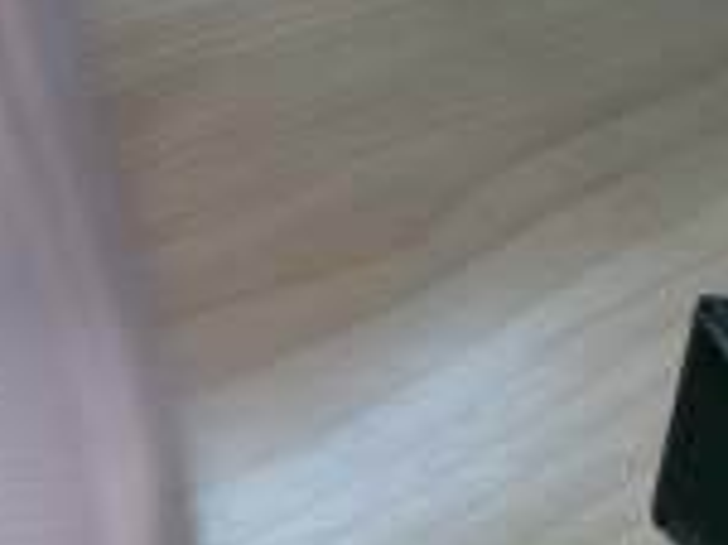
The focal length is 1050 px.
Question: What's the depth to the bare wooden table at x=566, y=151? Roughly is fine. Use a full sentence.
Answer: From where the picture was taken, the bare wooden table at x=566, y=151 is about 19 centimetres away.

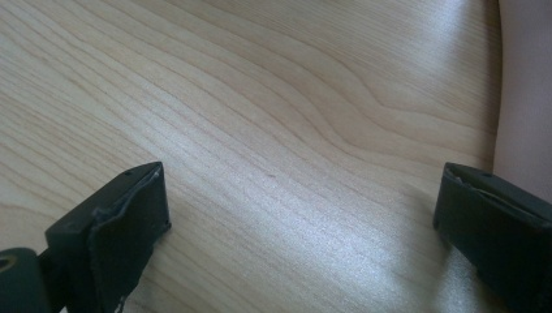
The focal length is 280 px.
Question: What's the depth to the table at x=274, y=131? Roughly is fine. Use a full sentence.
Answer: From where the picture was taken, the table at x=274, y=131 is about 13 centimetres away.

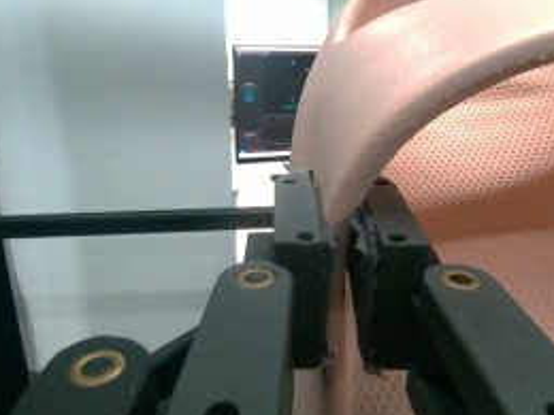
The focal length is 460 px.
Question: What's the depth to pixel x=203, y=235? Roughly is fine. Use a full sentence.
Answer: From where the picture was taken, pixel x=203, y=235 is about 157 centimetres away.

